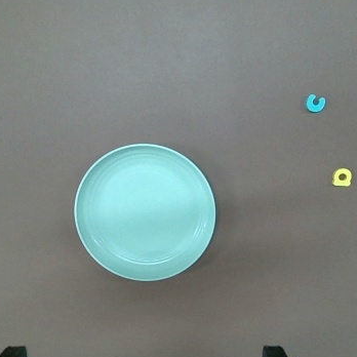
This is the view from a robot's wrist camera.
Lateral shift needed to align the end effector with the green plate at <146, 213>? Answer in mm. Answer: 27 millimeters to the left
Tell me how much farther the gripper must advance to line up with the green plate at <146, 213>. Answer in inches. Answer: 16.4 inches
